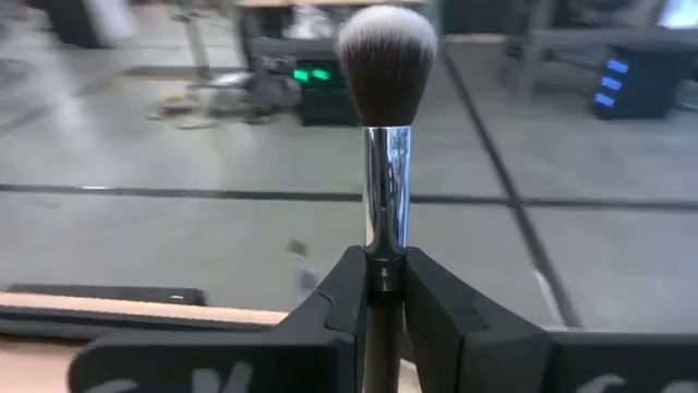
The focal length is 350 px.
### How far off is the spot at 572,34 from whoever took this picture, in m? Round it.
I'd estimate 2.5 meters.

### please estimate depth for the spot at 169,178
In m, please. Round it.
It's about 2.1 meters away.

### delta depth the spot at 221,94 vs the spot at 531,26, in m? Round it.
I'd say 0.7 meters.

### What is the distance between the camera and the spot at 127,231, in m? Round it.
Its depth is about 1.7 meters.

